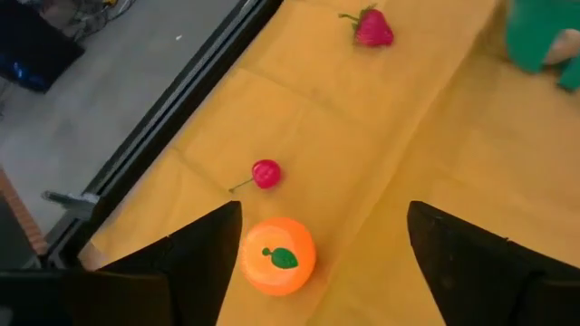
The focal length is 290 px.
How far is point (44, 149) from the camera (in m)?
1.74
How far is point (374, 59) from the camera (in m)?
0.29
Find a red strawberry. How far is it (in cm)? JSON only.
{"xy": [373, 32], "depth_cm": 27.2}
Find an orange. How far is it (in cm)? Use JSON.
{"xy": [278, 252], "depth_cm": 19.1}
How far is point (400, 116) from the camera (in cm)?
25.2
